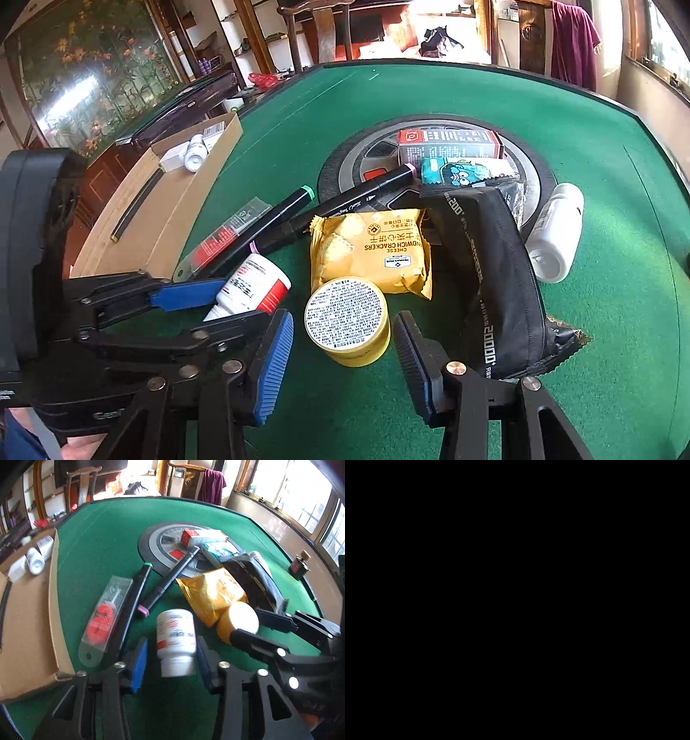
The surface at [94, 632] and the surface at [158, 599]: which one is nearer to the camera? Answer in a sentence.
Looking at the surface at [94, 632] and the surface at [158, 599], what sits nearer the lens is the surface at [94, 632].

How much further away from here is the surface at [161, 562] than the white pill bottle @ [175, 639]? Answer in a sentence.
Relative to the white pill bottle @ [175, 639], the surface at [161, 562] is further back by 3.8in.

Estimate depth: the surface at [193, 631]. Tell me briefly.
From the lens, the surface at [193, 631] is about 4.5in away.

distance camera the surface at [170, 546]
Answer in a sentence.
The z-distance from the camera to the surface at [170, 546] is 8.7in.

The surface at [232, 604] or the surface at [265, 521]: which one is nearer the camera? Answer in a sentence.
Of the surface at [232, 604] and the surface at [265, 521], the lower depth value goes to the surface at [232, 604].

